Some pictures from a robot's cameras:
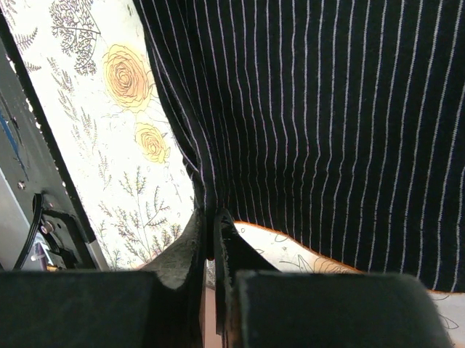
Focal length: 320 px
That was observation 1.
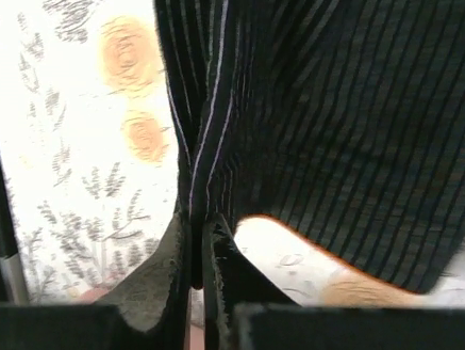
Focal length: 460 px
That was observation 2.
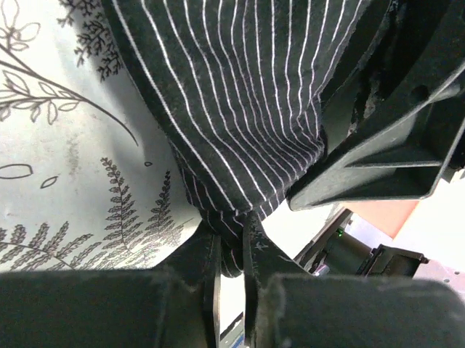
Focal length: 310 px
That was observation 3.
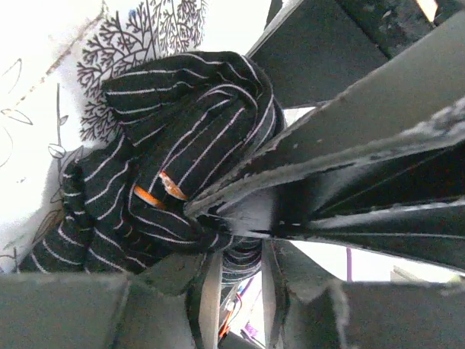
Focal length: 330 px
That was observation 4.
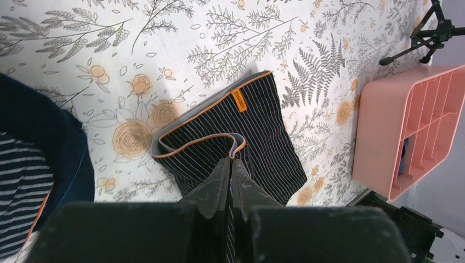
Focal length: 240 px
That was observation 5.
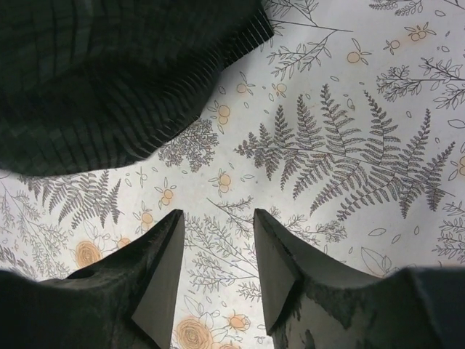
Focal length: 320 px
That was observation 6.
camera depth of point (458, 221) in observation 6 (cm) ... 22
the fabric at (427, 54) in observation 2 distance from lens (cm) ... 18
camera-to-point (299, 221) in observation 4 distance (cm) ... 9
